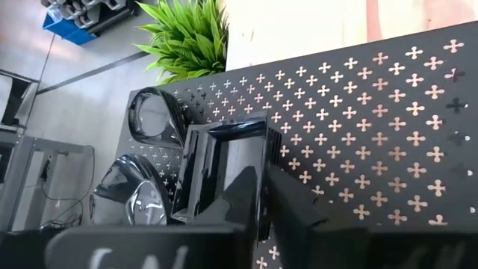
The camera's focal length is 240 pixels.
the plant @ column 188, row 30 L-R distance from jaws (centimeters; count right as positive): -6.9
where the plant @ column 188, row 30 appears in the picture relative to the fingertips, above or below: above
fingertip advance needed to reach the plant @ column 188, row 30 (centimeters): 19.6
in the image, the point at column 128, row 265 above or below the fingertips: below
